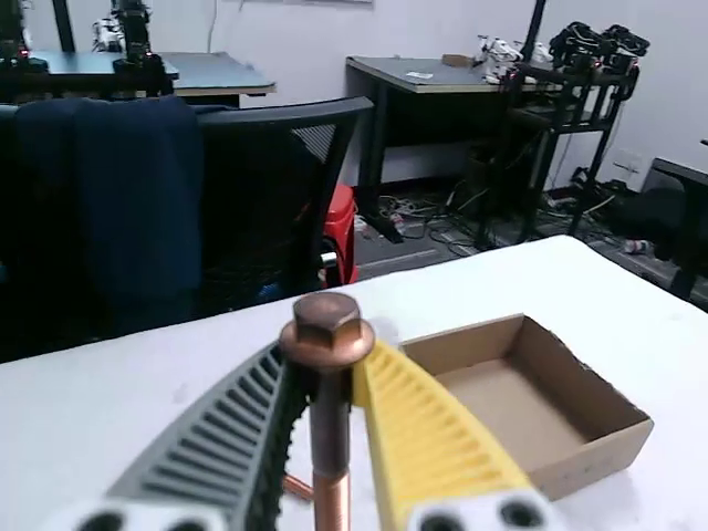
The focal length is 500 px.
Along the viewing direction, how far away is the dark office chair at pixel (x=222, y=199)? 64.1 cm.
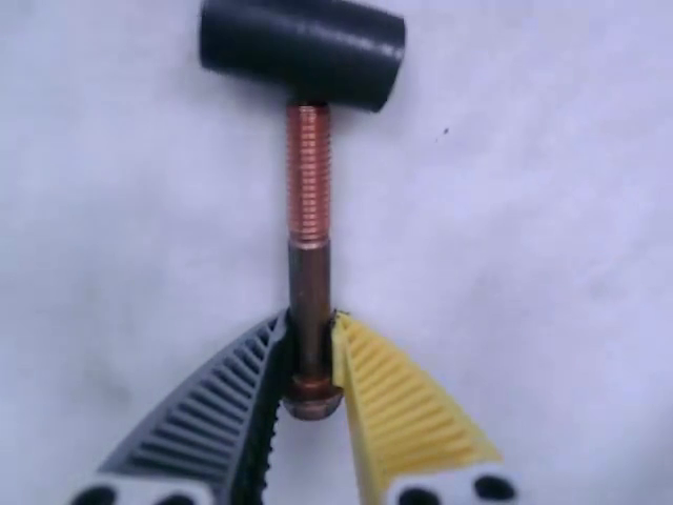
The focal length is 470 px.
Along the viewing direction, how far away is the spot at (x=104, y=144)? 10.4 cm.
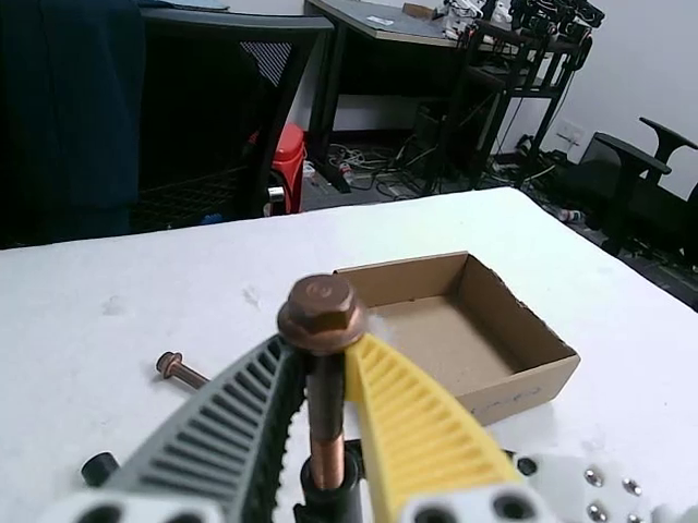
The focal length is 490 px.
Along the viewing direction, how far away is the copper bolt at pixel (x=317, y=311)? 10.7 cm.
